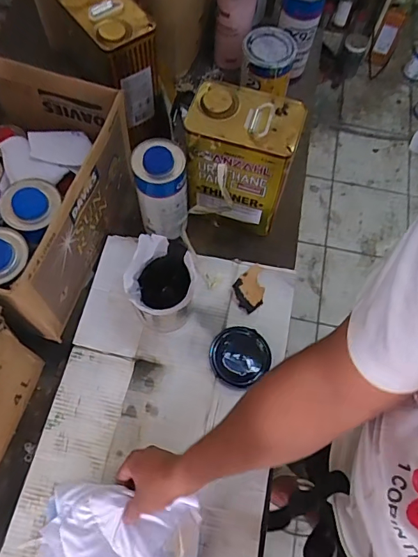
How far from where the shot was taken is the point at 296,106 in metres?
0.660

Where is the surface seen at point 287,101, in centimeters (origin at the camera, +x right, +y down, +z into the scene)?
(11.8, -26.3, 66.0)

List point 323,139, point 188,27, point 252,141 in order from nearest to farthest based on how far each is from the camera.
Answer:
point 252,141, point 188,27, point 323,139

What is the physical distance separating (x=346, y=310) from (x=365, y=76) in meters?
1.205

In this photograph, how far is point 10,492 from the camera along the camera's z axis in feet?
2.147

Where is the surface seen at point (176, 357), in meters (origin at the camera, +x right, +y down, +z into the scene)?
(-0.054, 0.132, 0.739)

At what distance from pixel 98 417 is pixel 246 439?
12.52 inches

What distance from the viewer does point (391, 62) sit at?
214.1 cm

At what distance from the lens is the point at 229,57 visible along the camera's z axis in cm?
98.7

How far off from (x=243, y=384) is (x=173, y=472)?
0.710 ft

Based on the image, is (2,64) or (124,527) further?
(2,64)

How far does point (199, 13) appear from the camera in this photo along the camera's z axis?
0.875 m

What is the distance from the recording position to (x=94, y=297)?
30.35 inches

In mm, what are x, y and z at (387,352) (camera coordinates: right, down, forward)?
(130, 54, 322)

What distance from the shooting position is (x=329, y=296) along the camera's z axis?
1.574 meters

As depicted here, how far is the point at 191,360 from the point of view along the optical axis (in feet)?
2.418

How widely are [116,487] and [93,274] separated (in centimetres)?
36.0

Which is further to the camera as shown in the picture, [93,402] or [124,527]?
[93,402]

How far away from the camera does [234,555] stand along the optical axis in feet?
2.040

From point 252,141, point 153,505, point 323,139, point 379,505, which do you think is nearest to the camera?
point 379,505

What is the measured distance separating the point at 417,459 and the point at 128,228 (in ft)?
2.084

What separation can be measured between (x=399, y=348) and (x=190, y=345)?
466 millimetres

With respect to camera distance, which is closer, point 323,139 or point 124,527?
point 124,527
